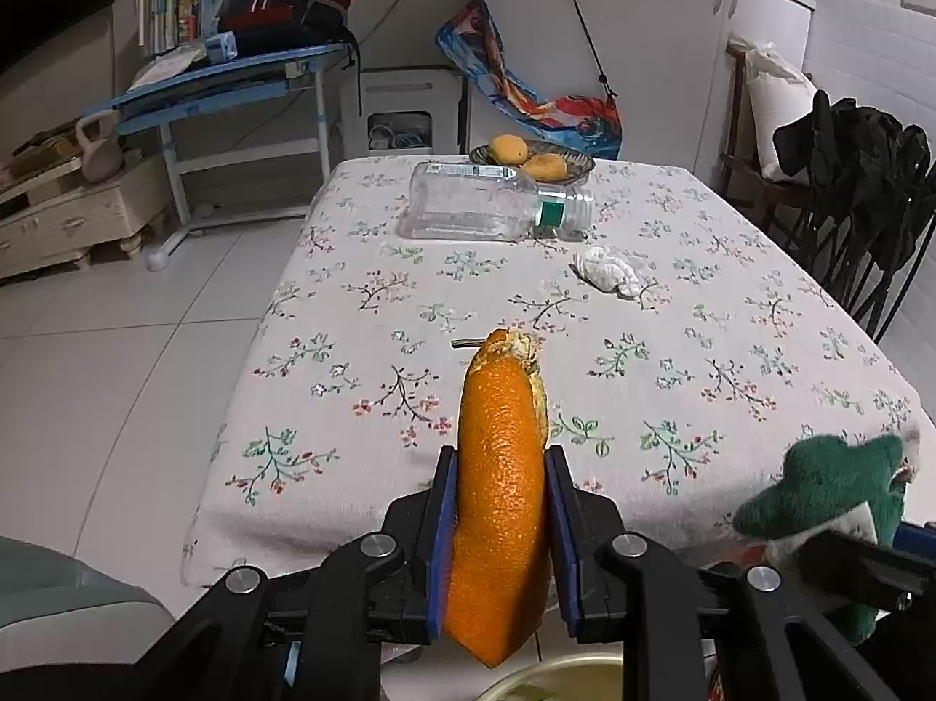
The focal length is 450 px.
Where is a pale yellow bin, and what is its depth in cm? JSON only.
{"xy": [585, 680], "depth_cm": 31.7}
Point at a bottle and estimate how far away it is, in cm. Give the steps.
Pixel: (456, 201)
Edge pixels: (410, 199), (592, 204)
Apparent size = sqrt((592 - 410)^2 + (204 - 199)^2) = 182 px
Physical size ≈ 15.6 cm
Depth = focal length * physical size / apparent size = 450 * 15.6 / 182 = 38.6 cm
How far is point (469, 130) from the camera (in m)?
1.244
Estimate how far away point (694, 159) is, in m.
1.362
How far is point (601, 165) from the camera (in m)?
0.565
